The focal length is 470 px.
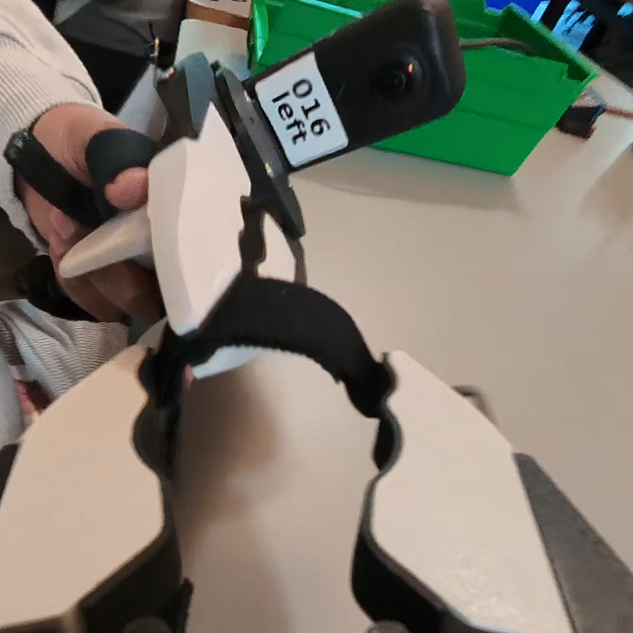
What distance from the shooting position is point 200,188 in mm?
128

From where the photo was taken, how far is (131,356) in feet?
0.376

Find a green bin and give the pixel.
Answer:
(469, 106)

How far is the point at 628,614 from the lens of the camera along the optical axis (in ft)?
0.210

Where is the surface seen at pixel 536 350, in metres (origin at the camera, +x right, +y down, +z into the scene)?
(0.144, 0.026, 0.336)

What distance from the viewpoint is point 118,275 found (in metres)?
0.179

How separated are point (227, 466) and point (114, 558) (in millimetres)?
148

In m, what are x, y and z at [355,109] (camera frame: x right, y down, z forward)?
(0.014, -0.085, 0.216)

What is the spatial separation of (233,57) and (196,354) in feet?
1.799

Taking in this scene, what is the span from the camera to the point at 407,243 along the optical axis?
38.9cm

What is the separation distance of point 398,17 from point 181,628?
0.236 metres

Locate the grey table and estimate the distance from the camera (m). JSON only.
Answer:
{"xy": [560, 301], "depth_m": 0.389}

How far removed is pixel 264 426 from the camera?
0.748 ft

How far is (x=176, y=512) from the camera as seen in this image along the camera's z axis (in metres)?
0.184

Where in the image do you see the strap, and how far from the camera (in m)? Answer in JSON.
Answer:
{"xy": [291, 308], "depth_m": 0.114}

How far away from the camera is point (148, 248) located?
0.127 metres
